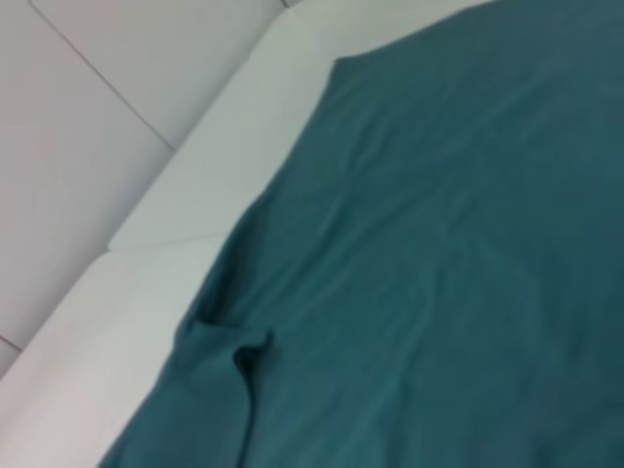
Prompt: Need depth of the shirt located at [438, 244] from the camera. Give it in millimetres.
Response: Roughly 422 millimeters.

Prompt: For this image, determine the depth of the surface at [120, 224]. Give it in millimetres.
Response: 928 millimeters or so.

Prompt: Tell me the distance between the camera and the surface at [553, 317]. Give it in millimetres.
Response: The camera is 324 millimeters from the surface at [553, 317].

Prompt: Range to the surface at [469, 46]? Give it in millimetres.
Response: I'd estimate 590 millimeters.

Prompt: Is the surface at [175, 288] more in the foreground than the surface at [231, 355]?
Response: No.

